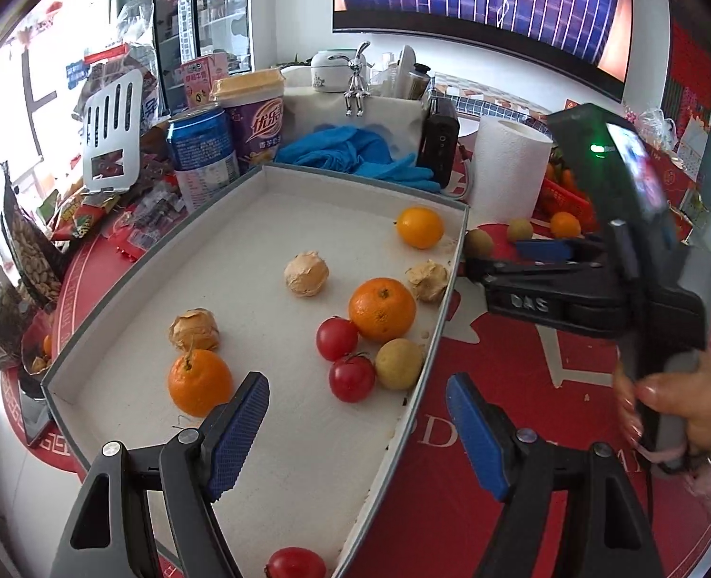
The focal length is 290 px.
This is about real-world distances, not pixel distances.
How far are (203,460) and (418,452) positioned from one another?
10.6 centimetres

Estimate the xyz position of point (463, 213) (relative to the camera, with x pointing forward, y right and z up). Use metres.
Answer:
(0.222, 0.088, 0.063)

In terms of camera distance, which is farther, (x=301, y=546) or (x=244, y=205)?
(x=244, y=205)

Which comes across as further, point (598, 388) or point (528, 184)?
point (528, 184)

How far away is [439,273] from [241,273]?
14.2 cm

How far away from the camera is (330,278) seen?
0.207 meters

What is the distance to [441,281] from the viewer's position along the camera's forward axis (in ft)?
0.588

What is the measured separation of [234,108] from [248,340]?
0.717 ft

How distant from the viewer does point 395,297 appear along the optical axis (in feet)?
0.514

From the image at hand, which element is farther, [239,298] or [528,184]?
[528,184]

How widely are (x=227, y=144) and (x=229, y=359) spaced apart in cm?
19.1

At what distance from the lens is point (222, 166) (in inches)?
9.14

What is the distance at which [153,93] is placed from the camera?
262 millimetres

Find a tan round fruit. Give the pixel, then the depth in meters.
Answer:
(398, 363), 0.138 meters

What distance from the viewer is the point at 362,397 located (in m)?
0.137

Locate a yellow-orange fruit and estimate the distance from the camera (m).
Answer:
[419, 227], 0.214 m

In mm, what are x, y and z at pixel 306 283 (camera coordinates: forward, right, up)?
(182, -31, 4)

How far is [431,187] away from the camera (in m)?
0.287

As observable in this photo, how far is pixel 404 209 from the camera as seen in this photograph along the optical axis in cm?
24.6

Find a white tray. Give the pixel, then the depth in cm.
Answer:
(278, 233), 24.3 cm

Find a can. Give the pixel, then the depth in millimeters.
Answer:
(202, 152), 210 millimeters
